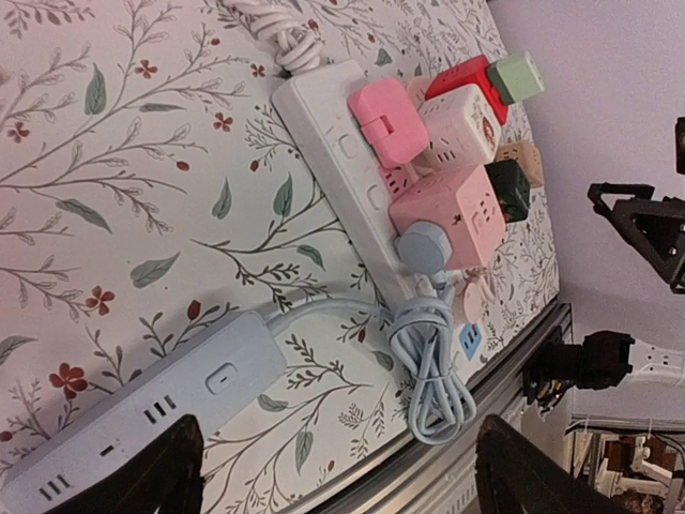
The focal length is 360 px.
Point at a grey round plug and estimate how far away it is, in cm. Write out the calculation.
Pixel: (424, 248)
Edges: (406, 230), (443, 267)
Size in pixels = √((443 − 406)² + (267 − 230)²) = 52 px
Actual size ≈ 3.6 cm
Distance from the camera = focal length × actual size / size in pixels = 360 × 3.6 / 52 = 24.9 cm
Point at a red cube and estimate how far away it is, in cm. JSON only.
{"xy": [472, 72], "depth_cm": 28.5}
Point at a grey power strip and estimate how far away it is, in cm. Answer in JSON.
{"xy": [210, 379], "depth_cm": 16.8}
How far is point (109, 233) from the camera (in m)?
0.168
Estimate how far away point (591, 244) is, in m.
0.628
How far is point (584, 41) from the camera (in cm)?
54.8
